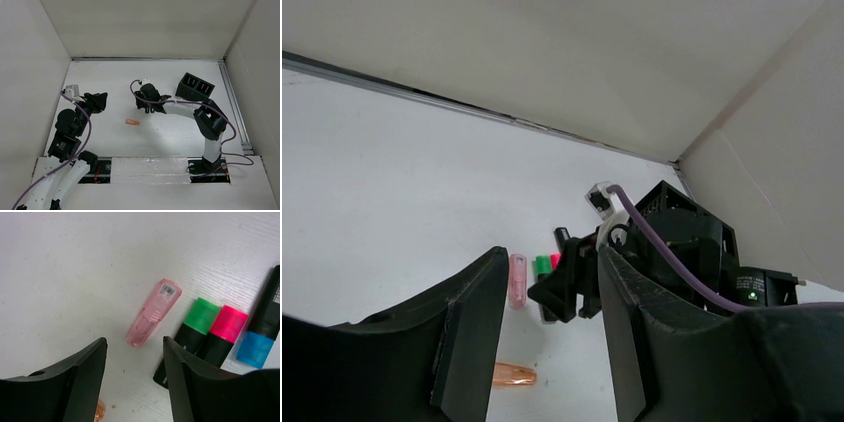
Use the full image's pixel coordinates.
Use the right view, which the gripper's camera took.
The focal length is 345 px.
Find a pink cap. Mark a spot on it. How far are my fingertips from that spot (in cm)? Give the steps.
Where the fingertips would meet: pixel (551, 253), depth: about 14.9 cm
Pink cap: pixel (517, 280), depth: about 51.5 cm
Ahead = object depth - fingertip depth = 51.5 - 14.9 = 36.6 cm
Right of the fingertips: about -6.6 cm
Down from the fingertips: about 7.9 cm
Total distance = sqrt(ahead^2 + right^2 + down^2) = sqrt(36.6^2 + (-6.6)^2 + 7.9^2) = 38.0 cm
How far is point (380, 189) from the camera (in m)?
0.495
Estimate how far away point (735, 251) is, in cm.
63.6
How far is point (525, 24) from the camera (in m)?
0.612
